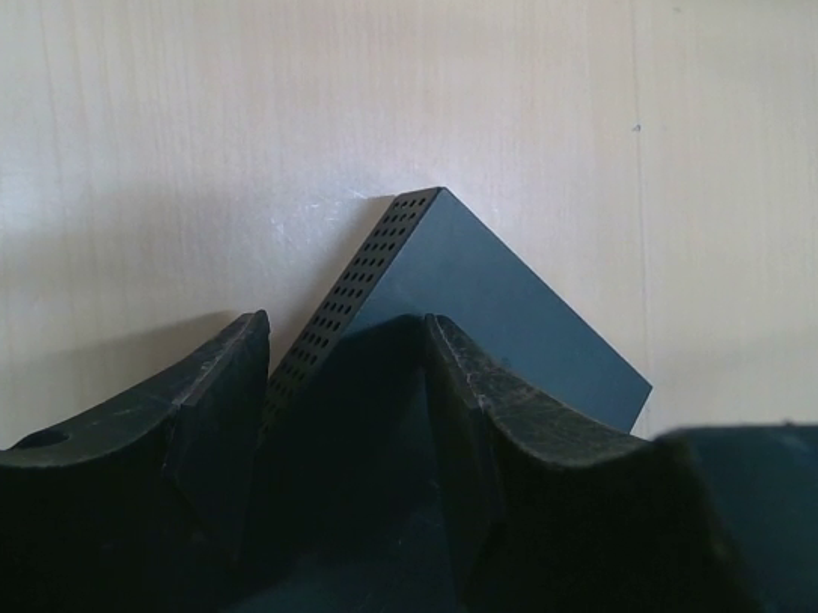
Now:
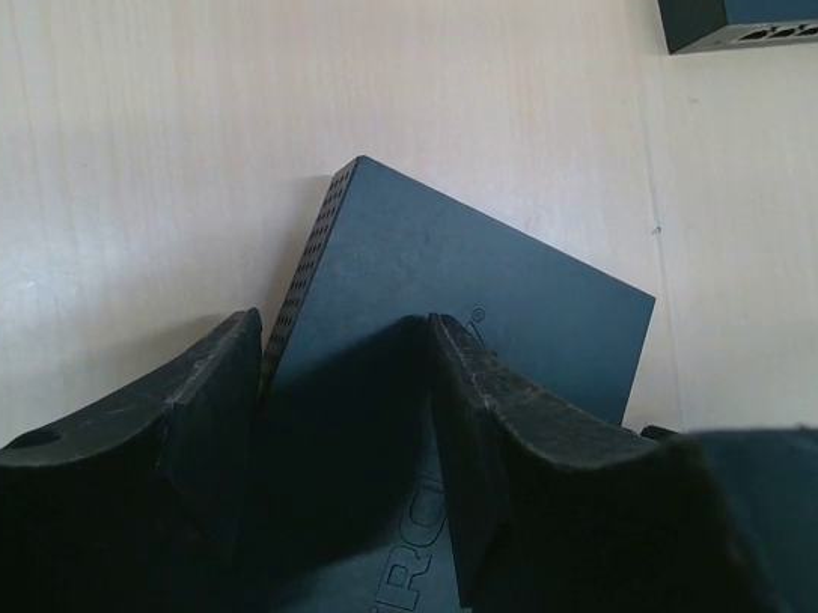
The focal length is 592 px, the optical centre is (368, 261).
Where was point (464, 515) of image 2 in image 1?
on the gripper
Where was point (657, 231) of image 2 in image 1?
[637, 129]
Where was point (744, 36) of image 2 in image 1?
out of view
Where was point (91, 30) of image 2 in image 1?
out of view
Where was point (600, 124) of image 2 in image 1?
[594, 19]
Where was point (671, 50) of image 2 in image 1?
out of view
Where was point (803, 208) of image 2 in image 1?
[761, 127]
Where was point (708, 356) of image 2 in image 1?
[673, 253]
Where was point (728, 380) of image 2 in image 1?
[688, 277]
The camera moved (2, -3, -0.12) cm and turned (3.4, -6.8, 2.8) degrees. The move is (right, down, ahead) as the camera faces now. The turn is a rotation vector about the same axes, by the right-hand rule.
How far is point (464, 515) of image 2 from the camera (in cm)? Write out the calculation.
Match in image 1: it moves with the camera, so can't triangulate
Estimated depth ≈ 9.8 cm
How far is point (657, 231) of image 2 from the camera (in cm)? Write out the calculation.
Match in image 1: (637, 129)
Lens distortion: small
Without the rotation = (637, 129) rotated by (-3.4, 6.8, -2.8) degrees = (716, 143)
Shift in y = 143 - 231 = -88 px
Pixels from centre = 143 - 261 = -118 px
Depth = (focal length · move down - pixels from centre · move ahead) / shift = (592 · (-3) - (-118) · (-0.12)) / (-88) = (-1776 - 14.16) / (-88) = -1790.16 / (-88) = 20.3 cm
